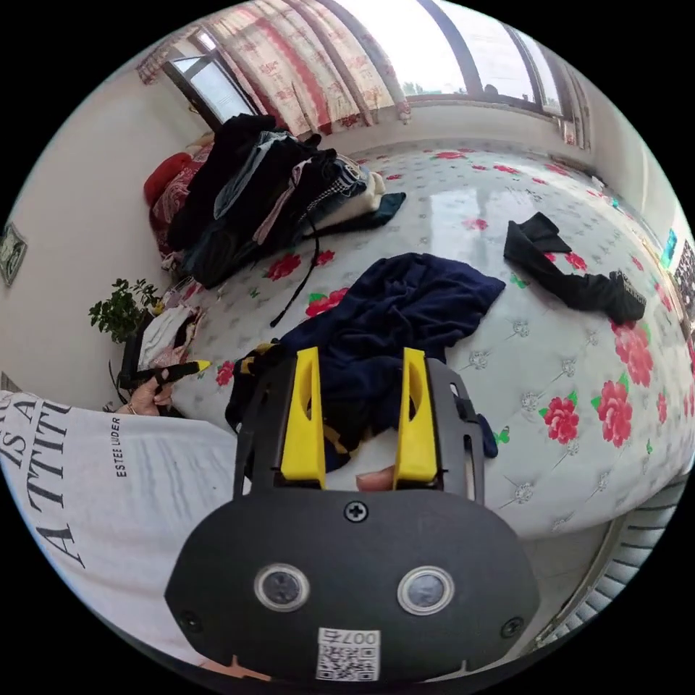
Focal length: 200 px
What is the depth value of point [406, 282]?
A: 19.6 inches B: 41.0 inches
A
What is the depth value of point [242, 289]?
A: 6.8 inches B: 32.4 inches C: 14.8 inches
B
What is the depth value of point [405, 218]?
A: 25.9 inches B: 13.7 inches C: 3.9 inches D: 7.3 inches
A
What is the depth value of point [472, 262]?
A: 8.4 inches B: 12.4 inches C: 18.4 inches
C
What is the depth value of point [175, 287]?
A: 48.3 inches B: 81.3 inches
A
